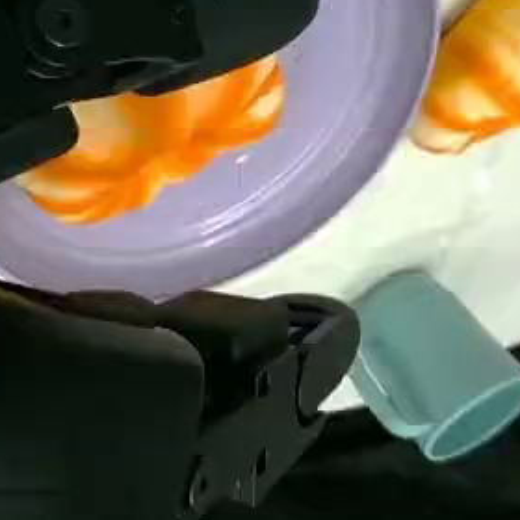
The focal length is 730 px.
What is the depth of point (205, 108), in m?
0.241
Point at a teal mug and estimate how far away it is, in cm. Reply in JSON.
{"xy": [429, 372], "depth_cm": 42.0}
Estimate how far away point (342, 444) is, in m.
0.942
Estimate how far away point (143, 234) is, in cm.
32.0
